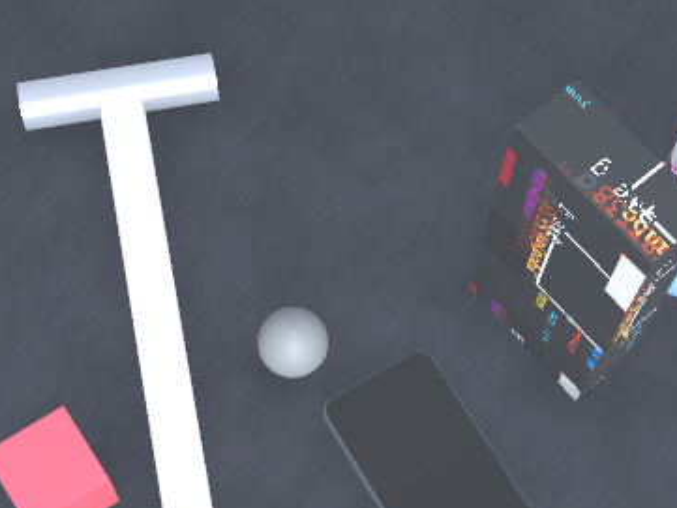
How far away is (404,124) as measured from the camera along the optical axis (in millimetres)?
849

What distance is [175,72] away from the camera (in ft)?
2.72

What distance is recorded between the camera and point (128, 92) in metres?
0.83

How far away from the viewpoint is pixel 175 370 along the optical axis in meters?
0.76

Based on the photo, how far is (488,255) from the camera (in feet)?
2.48

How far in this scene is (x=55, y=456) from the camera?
71.9cm

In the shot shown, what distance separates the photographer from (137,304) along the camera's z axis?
77.6 centimetres

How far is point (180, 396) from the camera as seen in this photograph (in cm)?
75.5
